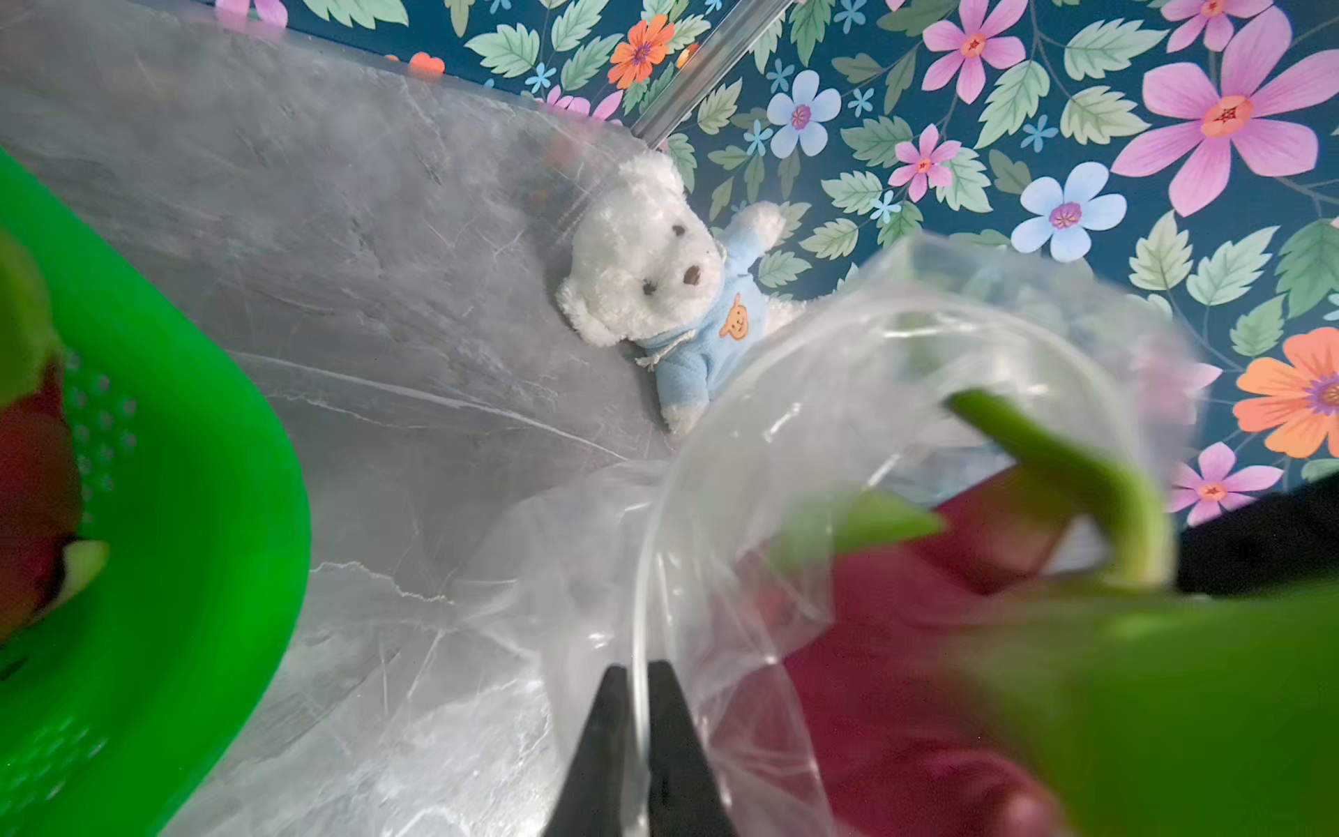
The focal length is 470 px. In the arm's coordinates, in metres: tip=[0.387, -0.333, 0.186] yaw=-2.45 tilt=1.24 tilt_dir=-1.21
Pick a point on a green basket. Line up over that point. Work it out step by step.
Green basket: at (183, 423)
Where the gripper would land: (367, 743)
Offset right in the image ≈ -0.094 m
Offset up in the image ≈ 0.056 m
Image right, in the arm's axes = (cos(yaw), sin(yaw)) = (cos(-2.45), sin(-2.45)) = (-0.770, -0.638)
Image up, in the arm's axes = (-sin(yaw), cos(yaw)) = (0.638, -0.770)
Move = offset right · image right + offset up · image up = -0.094 · (-0.770, -0.638) + 0.056 · (0.638, -0.770) = (0.108, 0.017) m
New position = tip + move = (0.387, -0.333) + (0.108, 0.017) = (0.495, -0.316) m
Distance to move = √(0.108² + 0.017²) = 0.109 m
Already lined up (within 0.02 m)? 0.109 ≥ 0.02, so no
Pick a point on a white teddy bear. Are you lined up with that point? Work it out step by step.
White teddy bear: at (662, 289)
Where the gripper would land: (367, 743)
Offset right in the image ≈ 0.094 m
Offset up in the image ≈ 0.274 m
Image right, in the arm's axes = (cos(yaw), sin(yaw)) = (cos(-2.45), sin(-2.45)) = (-0.770, -0.638)
Image up, in the arm's axes = (-sin(yaw), cos(yaw)) = (0.638, -0.770)
Move = offset right · image right + offset up · image up = 0.094 · (-0.770, -0.638) + 0.274 · (0.638, -0.770) = (0.102, -0.271) m
New position = tip + move = (0.387, -0.333) + (0.102, -0.271) = (0.489, -0.604) m
Distance to move = √(0.102² + (-0.271)²) = 0.290 m
Lined up (within 0.02 m)? 0.290 ≥ 0.02, so no
